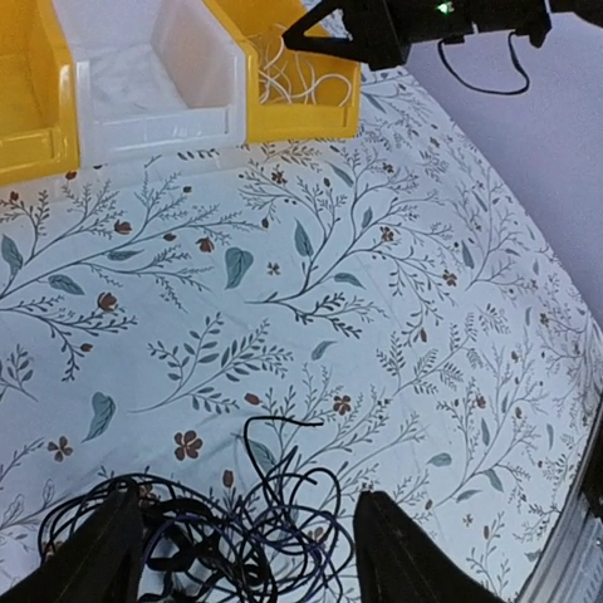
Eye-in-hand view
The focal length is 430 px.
Question: right or left: gripper position relative to the white bin at (160, 68) in the photo?
Answer: right

Question: As seen in this image, should the gripper go down or up to line up with the white bin at (160, 68)?
Answer: up

